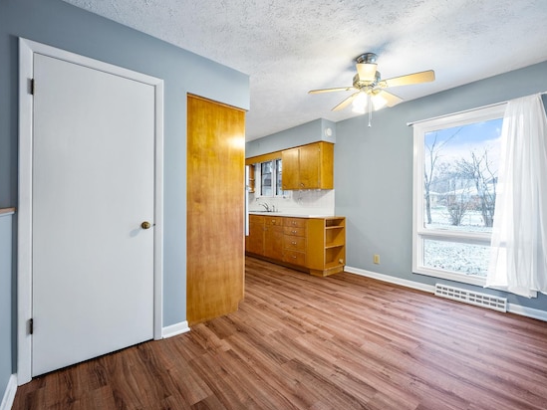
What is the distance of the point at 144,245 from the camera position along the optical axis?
2.06 metres

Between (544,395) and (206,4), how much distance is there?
3.22m

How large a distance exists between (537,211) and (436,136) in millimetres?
1329

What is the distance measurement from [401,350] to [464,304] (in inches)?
58.5

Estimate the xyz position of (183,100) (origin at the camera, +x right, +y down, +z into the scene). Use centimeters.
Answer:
(-77, -91, 226)

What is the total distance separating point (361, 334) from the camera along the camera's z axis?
2257 millimetres

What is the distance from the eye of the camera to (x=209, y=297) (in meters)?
2.50

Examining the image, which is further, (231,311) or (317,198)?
(317,198)

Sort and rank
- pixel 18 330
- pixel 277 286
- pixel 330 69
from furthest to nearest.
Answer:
pixel 277 286 > pixel 330 69 > pixel 18 330

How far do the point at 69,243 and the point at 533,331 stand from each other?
377cm

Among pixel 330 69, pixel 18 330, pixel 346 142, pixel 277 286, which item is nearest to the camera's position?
pixel 18 330

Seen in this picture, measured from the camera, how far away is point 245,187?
2769 millimetres

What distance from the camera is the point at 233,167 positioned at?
262 centimetres

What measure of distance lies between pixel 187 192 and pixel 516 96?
11.1 feet

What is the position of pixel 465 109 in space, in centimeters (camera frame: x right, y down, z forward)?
(219, -108, 301)

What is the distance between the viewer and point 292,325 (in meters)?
2.41

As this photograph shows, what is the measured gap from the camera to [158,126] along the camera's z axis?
2.10 m

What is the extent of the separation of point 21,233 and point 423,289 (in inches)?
157

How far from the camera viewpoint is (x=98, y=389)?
1.57m

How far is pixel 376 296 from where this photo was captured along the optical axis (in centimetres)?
318

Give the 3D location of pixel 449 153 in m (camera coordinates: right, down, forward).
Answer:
(2.16, -0.63, 3.23)

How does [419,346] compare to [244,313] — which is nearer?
[419,346]

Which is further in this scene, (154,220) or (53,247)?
(154,220)
